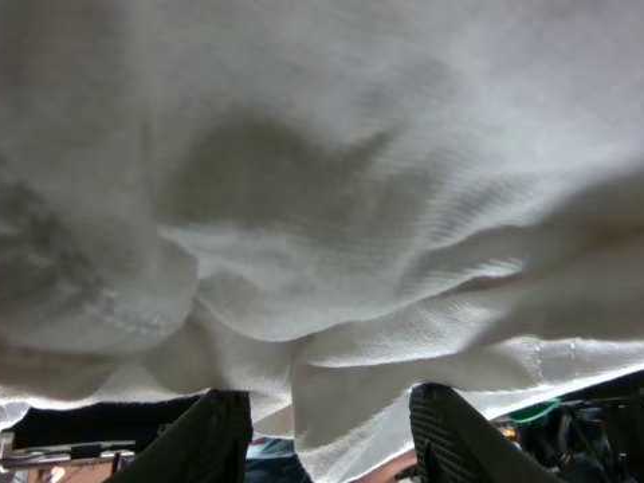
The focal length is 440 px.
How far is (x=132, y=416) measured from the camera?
0.923 ft

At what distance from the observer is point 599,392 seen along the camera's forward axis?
0.48 metres

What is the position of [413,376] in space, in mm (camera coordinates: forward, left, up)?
(108, -23, -34)

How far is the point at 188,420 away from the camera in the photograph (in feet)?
0.23

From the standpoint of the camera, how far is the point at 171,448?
62 mm

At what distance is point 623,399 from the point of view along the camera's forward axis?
1.600ft

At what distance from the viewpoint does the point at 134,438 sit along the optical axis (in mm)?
281

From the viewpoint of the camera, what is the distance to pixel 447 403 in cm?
7.5

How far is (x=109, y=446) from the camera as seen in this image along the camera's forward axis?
0.28m

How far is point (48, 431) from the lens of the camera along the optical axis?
266 millimetres
